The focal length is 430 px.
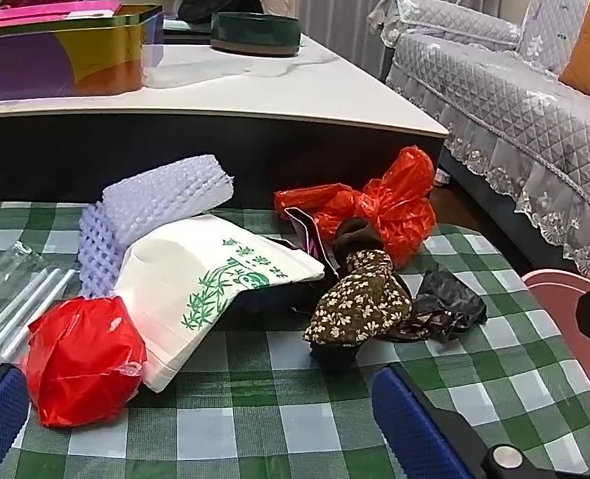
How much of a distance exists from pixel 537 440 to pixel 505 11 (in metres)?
2.530

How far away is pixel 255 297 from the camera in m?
0.293

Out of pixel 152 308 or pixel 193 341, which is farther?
pixel 152 308

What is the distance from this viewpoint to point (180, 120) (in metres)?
0.344

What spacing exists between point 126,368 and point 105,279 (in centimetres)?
10.3

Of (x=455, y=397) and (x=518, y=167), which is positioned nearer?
(x=455, y=397)

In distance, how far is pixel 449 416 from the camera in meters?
0.088

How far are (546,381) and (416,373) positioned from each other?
116mm

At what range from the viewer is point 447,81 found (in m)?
1.271

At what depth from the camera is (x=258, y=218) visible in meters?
0.397

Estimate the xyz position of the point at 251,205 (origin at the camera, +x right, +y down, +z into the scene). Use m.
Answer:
(-0.041, -0.032, 0.401)

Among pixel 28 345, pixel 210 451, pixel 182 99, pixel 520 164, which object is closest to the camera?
pixel 210 451

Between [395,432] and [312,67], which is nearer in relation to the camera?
[395,432]

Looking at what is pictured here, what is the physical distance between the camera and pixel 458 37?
5.389 feet

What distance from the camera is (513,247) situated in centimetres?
106.5

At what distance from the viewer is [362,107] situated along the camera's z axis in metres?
0.420

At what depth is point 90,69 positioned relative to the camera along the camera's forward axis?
0.336m

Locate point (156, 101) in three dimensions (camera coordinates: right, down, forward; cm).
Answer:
(-11.8, -12.3, 35.3)

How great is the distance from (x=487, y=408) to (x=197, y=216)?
0.790 feet

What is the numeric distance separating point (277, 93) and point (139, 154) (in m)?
0.152

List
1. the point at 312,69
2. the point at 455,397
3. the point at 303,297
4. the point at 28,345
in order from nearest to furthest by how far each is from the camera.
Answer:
the point at 28,345 < the point at 455,397 < the point at 303,297 < the point at 312,69

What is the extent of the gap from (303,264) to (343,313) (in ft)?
0.173

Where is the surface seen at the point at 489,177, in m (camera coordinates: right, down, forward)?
(0.526, -0.162, 1.068)
